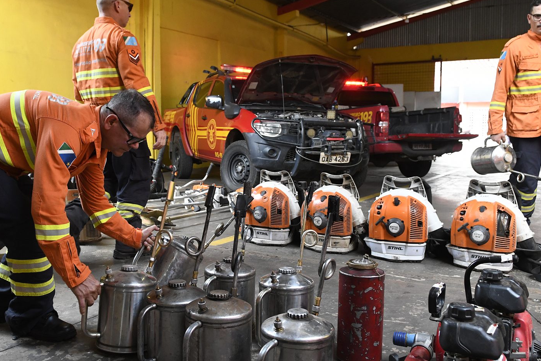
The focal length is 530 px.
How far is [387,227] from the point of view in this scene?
12.5 ft

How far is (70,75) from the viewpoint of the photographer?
8.37 metres

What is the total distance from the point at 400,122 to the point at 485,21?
1214 centimetres

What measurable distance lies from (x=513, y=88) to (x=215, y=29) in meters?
8.90

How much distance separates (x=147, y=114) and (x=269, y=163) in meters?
4.07

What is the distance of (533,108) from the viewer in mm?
4108

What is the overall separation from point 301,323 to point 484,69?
2727 centimetres

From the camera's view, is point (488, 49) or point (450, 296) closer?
point (450, 296)

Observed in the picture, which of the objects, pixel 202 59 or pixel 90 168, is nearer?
pixel 90 168

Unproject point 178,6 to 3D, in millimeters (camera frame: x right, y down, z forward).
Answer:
(-1909, -3594, 10819)

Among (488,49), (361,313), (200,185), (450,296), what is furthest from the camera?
(488,49)

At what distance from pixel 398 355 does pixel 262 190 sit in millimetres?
2433

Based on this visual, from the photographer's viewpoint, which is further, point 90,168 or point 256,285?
point 256,285

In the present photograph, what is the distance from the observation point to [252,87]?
6.80m

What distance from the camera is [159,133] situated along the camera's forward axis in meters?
3.44

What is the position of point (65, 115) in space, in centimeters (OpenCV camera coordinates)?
(-82, -26, 206)

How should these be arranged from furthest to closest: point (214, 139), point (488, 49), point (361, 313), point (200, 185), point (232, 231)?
point (488, 49)
point (214, 139)
point (200, 185)
point (232, 231)
point (361, 313)

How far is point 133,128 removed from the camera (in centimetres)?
217

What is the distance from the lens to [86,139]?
212 cm

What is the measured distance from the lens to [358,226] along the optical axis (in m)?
4.14

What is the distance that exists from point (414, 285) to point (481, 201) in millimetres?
834

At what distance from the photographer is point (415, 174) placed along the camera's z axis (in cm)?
1016

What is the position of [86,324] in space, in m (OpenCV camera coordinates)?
(-0.85, 0.67, 2.41)
